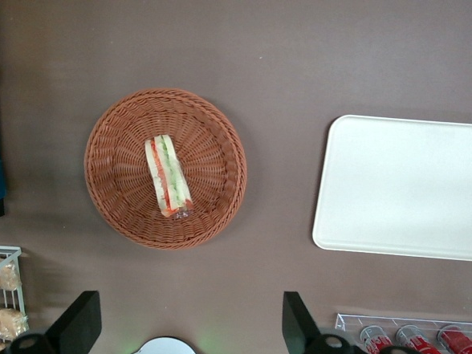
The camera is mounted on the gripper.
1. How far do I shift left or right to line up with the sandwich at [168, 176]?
Best guess: 6.8 centimeters left.
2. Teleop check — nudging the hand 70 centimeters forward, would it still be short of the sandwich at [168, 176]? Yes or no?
no
